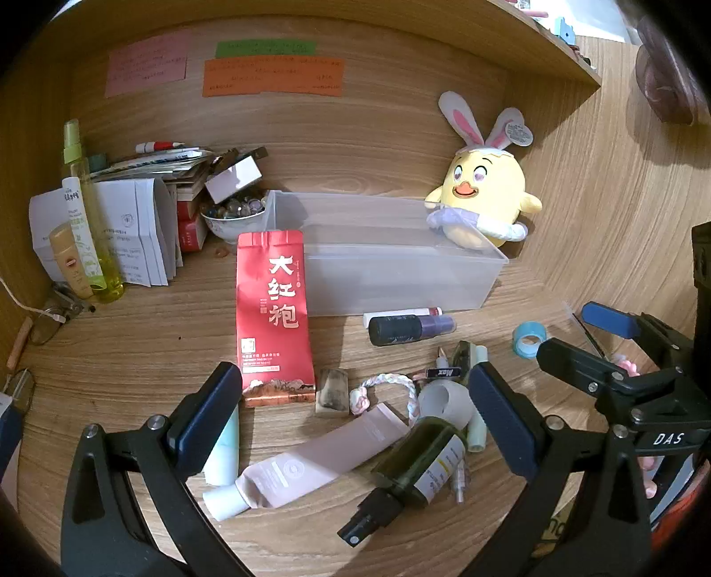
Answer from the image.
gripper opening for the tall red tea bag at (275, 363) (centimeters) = 5.3
